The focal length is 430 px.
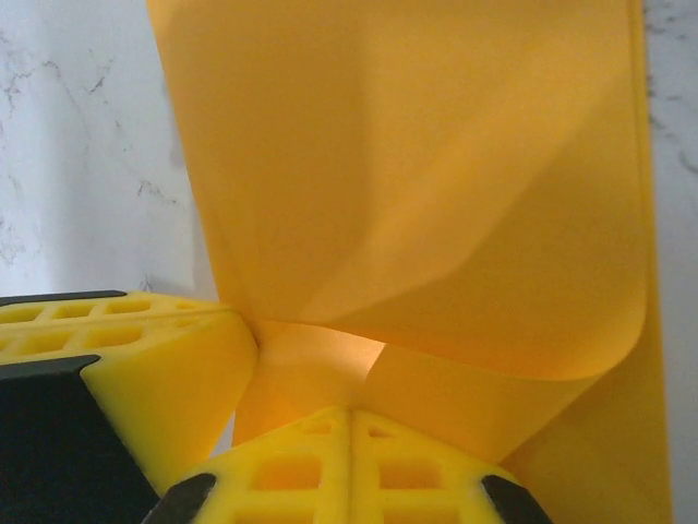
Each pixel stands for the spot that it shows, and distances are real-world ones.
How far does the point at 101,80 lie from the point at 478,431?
152 millimetres

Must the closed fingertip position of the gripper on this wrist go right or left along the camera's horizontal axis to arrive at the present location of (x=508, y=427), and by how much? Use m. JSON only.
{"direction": "right", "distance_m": 0.025}

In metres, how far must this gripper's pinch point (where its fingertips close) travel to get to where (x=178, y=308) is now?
0.053

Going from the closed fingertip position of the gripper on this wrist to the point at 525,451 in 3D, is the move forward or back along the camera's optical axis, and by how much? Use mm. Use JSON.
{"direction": "back", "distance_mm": 25}

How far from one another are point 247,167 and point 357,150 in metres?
0.032

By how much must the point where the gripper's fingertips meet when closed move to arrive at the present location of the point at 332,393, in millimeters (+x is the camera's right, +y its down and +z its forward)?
(-4, -8, 2)

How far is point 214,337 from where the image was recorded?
9.7 cm

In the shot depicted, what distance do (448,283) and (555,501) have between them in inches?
1.49

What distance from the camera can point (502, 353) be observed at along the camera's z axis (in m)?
0.067

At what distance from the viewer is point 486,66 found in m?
0.060

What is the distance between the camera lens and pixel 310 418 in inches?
3.30

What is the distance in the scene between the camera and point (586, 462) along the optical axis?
0.062m

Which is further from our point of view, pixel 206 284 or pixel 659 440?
pixel 206 284

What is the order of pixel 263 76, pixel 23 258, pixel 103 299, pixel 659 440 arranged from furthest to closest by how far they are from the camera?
pixel 23 258
pixel 103 299
pixel 263 76
pixel 659 440

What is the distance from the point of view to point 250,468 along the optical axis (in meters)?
0.066

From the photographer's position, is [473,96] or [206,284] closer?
[473,96]

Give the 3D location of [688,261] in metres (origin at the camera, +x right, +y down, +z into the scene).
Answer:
(0.040, 0.000, 0.050)

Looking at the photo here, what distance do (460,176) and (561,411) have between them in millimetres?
38

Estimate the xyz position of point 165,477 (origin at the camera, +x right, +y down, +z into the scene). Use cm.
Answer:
(-3.6, 4.2, 8.4)

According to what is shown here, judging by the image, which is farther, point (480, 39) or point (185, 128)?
point (185, 128)

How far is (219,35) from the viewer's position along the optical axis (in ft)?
0.311

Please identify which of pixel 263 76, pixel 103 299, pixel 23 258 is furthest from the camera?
pixel 23 258

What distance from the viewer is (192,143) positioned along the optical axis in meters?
0.111

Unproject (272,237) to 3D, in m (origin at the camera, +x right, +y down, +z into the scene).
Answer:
(-0.017, -0.006, 0.097)

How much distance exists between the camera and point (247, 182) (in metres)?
0.099

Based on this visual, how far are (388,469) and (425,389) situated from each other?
0.015 metres

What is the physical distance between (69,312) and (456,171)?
9.7 cm
